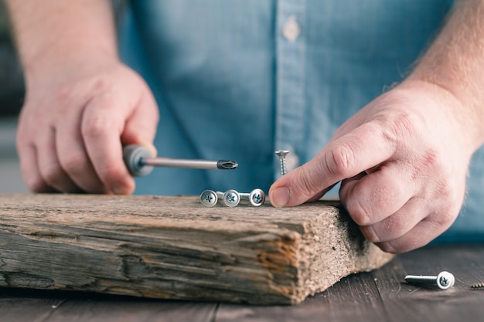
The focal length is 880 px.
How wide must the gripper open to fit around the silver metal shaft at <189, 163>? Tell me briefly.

Looks like 6 mm.

